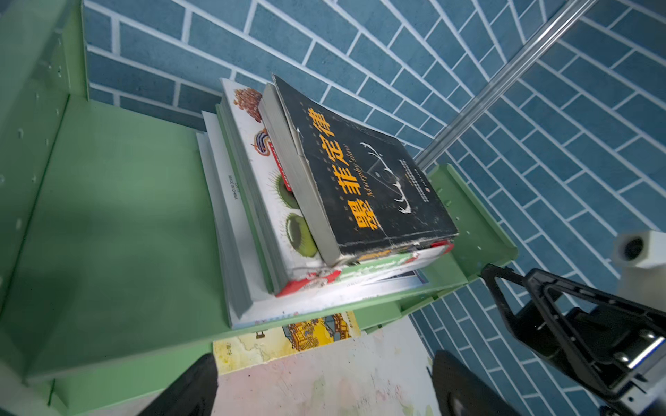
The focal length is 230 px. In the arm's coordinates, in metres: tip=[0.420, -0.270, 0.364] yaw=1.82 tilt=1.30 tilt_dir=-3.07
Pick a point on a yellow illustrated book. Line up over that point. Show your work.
Yellow illustrated book: pixel (274, 342)
Spot straight below the gripper: (252, 400)
Error right in the picture: about 0.068 m
Error up in the picture: about 0.089 m
Picture right, in the arm's axes = (cos(yaw), sin(yaw)) = (cos(1.82), sin(1.82)) = (-0.247, 0.969)
Picture up, in the arm's axes = (-sin(yaw), cos(yaw)) = (-0.969, -0.247)
Move = error right * picture right + error up * picture up = 0.068 * (-0.247, 0.969) + 0.089 * (-0.969, -0.247) = (-0.103, 0.044) m
New position = tip + move = (0.420, -0.270) + (-0.103, 0.044) = (0.317, -0.226) m
Distance to move = sqrt((-0.103)^2 + 0.044^2) = 0.112 m
Lined up already (within 0.02 m)? 0.112 >= 0.02, so no
